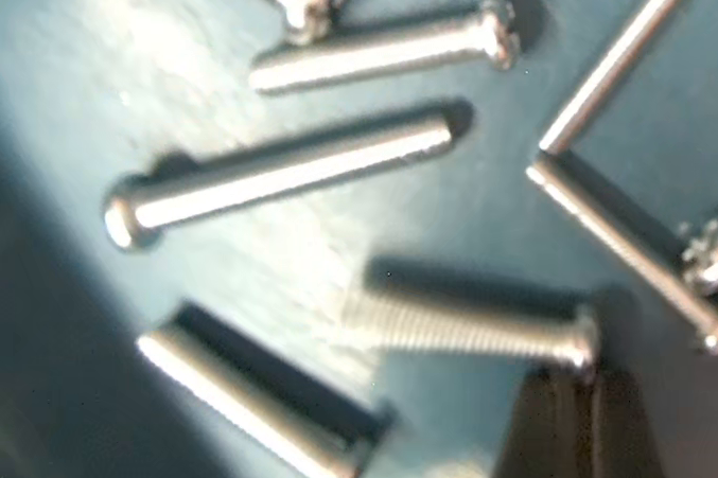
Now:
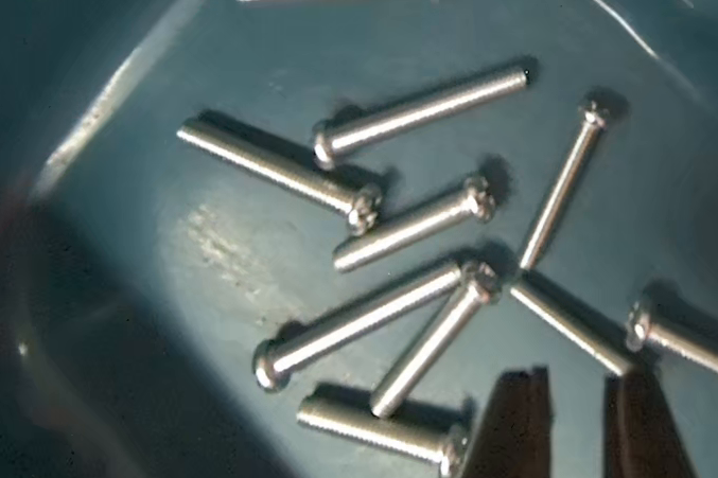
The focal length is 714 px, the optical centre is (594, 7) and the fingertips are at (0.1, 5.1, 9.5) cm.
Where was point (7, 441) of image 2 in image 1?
out of view
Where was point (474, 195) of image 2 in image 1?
[491, 26]
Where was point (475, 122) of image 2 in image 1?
out of view
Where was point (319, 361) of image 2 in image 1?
[212, 222]
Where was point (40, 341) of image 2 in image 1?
out of view
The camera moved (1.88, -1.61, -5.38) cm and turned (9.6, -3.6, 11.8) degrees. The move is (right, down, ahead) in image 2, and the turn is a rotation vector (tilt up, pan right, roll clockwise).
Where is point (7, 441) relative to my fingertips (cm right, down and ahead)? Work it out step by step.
Match in image 1: out of view, so can't triangulate
Depth by eye ~ 13.7 cm
Right of the camera ~ -11.3 cm
Down from the camera ~ 7.8 cm
From the fingertips = (right, down, depth) - fingertips = (-11.3, 7.8, 13.7) - (0.1, 5.1, 9.5) = (-11.4, 2.7, 4.2) cm
Is that point where the fingertips would close? no
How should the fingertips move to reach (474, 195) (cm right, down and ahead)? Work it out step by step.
Match in image 1: (491, 26)
Lens distortion: small
Without the rotation = (491, 26) rotated by (-9.6, 3.6, -11.8) degrees = (553, 163)
Shift in x = 553 - 474 = 79 px
Pixels from centre = 553 - 594 = -41 px
Depth = (focal length * move right - pixels from centre * move ahead) / shift = (714 * 1.88 - (-41) * (-5.38)) / 79 = (1342.32 - 220.58) / 79 = 1121.74 / 79 = 14.2 cm
Right of the camera ~ -2.4 cm
Down from the camera ~ 3.5 cm
From the fingertips = (right, down, depth) - fingertips = (-2.4, 3.5, 14.2) - (0.1, 5.1, 9.5) = (-2.5, -1.6, 4.7) cm
Is that point where the fingertips would close? no
